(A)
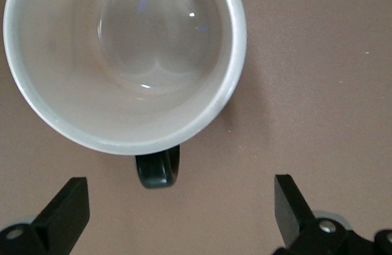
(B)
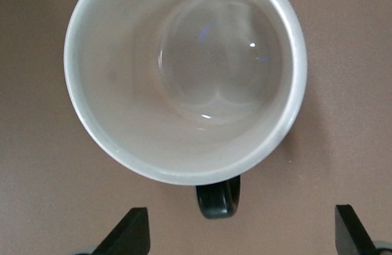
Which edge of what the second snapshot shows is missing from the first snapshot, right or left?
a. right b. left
b
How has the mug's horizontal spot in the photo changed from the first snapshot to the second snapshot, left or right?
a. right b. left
a
